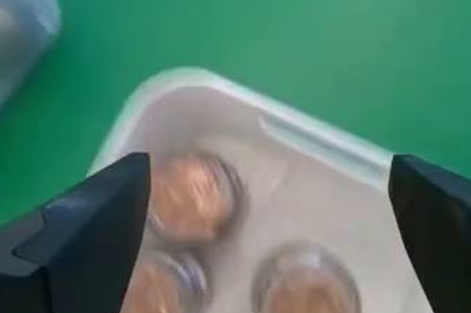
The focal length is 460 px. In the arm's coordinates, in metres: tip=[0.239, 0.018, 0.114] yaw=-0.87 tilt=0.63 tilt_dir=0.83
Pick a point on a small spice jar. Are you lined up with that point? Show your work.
Small spice jar: at (193, 204)
Going straight down, the gripper lands at: (260, 202)
Gap right in the image ≈ -0.029 m
Gap up in the image ≈ -0.003 m
Image right, in the arm's axes = (cos(yaw), sin(yaw)) = (cos(-0.87), sin(-0.87)) = (0.645, -0.764)
Image up, in the arm's axes = (-sin(yaw), cos(yaw)) = (0.764, 0.645)
Move = gap right · image right + gap up · image up = -0.029 · (0.645, -0.764) + (-0.003) · (0.764, 0.645) = (-0.021, 0.020) m
New position = tip + move = (0.239, 0.018) + (-0.021, 0.020) = (0.218, 0.038) m
Length of the move = √((-0.021)² + 0.020²) = 0.029 m
Lined up (within 0.02 m)? 0.029 ≥ 0.02, so no
